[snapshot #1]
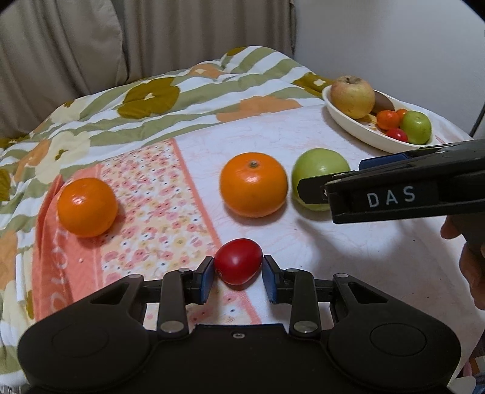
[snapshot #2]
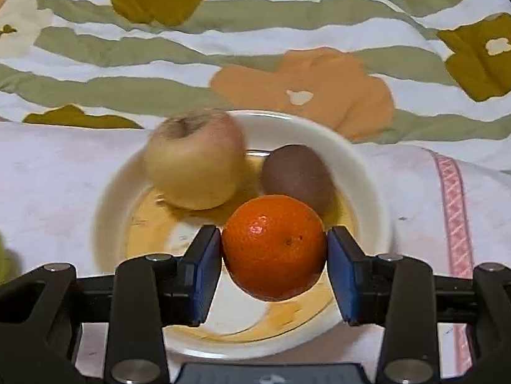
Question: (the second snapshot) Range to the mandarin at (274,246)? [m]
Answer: I'd estimate 0.124 m.

